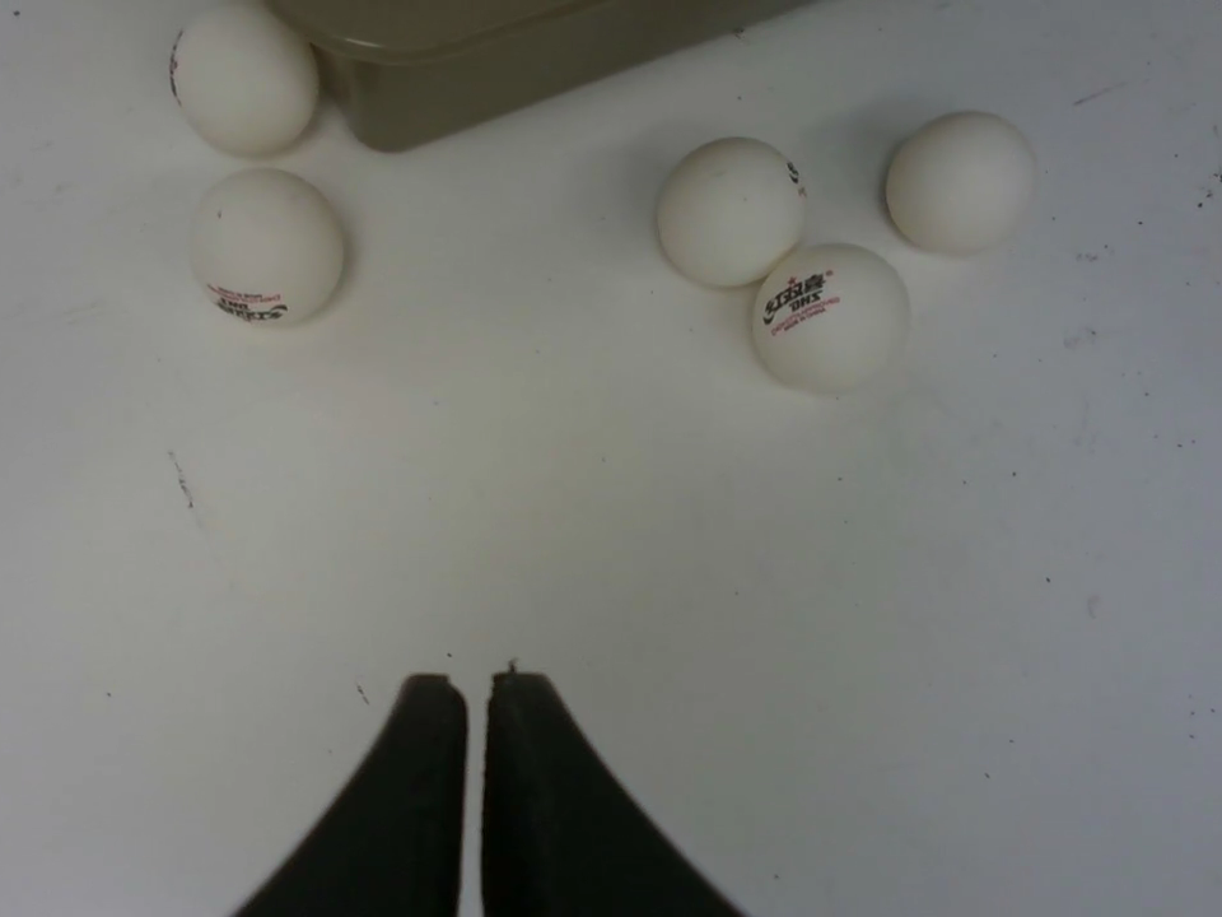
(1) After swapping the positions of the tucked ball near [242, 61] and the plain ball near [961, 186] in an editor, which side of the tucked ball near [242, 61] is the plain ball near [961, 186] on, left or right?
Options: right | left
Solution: left
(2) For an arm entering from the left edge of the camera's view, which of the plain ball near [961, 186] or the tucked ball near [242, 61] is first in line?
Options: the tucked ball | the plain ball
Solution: the tucked ball
